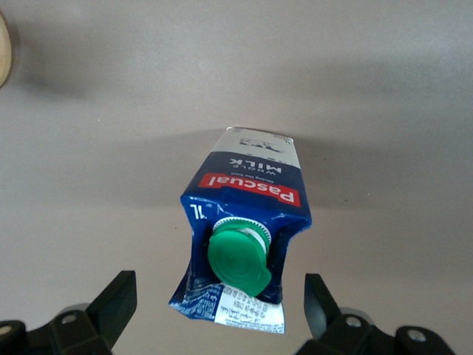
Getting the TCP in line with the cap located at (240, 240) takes 1.1 cm right and 3.6 cm up.
